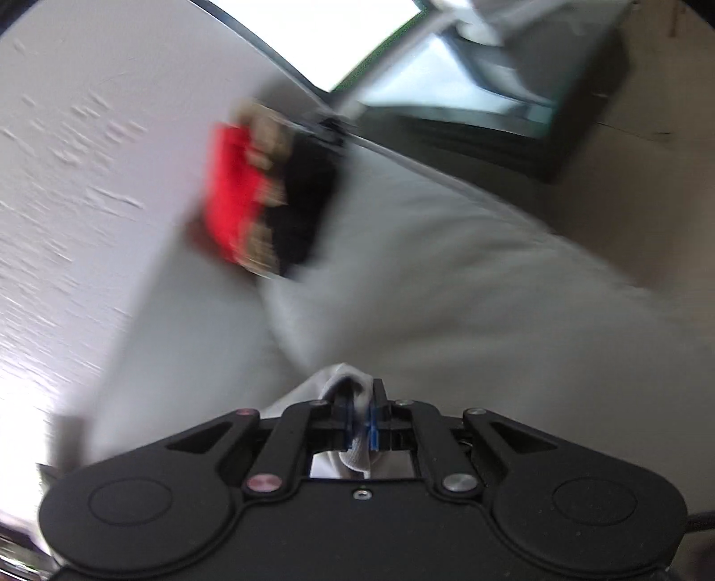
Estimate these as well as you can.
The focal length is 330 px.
From the camera's point of view, which is nearer: pixel (587, 410) or pixel (260, 161)?
[a] pixel (587, 410)
[b] pixel (260, 161)
a
From the camera's point of view, which is nearer: pixel (342, 284) or pixel (540, 356)?
[a] pixel (540, 356)
[b] pixel (342, 284)
a
From the camera's point of view, which is nearer: pixel (147, 194) or pixel (244, 424)?
[a] pixel (244, 424)
[b] pixel (147, 194)
a
Find the depth of pixel (569, 393).
[a] 18 cm
[b] 6 cm
[c] 10 cm
a
For the log: distance between pixel (587, 410) and pixel (342, 284)?
[a] 52 cm
[b] 16 cm
[c] 29 cm
c
